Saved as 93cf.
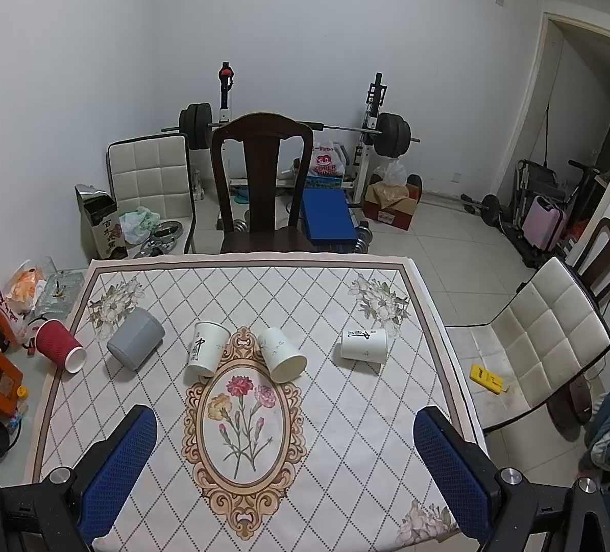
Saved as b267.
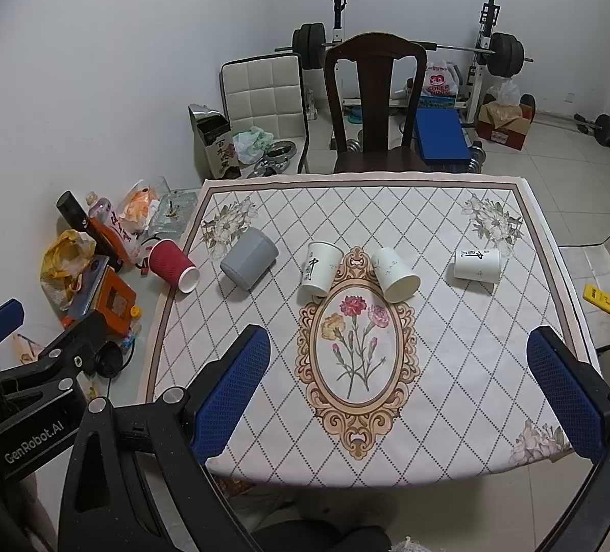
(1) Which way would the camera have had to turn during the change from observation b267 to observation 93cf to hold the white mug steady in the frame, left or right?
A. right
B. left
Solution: B
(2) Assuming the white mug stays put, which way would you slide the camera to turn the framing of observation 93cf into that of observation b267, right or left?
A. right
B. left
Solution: B
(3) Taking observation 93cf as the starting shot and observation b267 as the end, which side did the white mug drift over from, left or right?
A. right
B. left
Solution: B
